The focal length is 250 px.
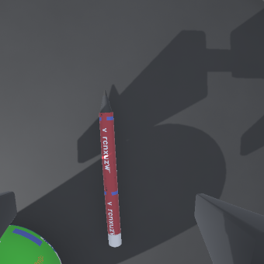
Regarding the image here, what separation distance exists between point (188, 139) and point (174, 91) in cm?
3.6

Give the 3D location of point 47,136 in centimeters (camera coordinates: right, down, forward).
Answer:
(-6.1, 0.4, 17.3)

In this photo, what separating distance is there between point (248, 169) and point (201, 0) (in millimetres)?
135

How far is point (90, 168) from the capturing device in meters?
0.177

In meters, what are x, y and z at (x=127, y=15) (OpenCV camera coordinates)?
(-0.003, -0.082, 0.166)

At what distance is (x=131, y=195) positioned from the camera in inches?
7.10

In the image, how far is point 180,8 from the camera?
166 mm

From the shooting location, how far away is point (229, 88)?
0.174 meters

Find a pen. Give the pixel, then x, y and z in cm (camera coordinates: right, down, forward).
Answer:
[109, 172], at (-1.5, 2.7, 16.8)

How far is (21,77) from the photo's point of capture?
0.551 feet

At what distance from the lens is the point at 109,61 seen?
0.555 feet

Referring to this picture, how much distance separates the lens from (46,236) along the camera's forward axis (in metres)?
0.182

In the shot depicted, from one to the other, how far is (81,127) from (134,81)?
0.161ft

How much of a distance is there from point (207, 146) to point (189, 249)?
0.284ft

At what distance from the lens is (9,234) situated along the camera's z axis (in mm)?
160
